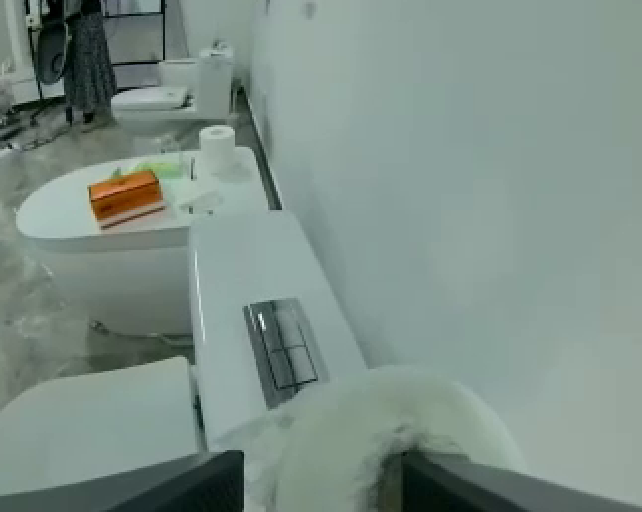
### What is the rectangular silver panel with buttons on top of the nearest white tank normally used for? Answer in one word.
Flushing

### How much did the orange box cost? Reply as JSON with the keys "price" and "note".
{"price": null, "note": "The photo doesn't show what the orange box cost, so I can't tell."}

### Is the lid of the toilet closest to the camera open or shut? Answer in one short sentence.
The lid of the closest toilet is shut.

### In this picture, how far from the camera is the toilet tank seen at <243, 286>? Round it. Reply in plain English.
25 cm or so.

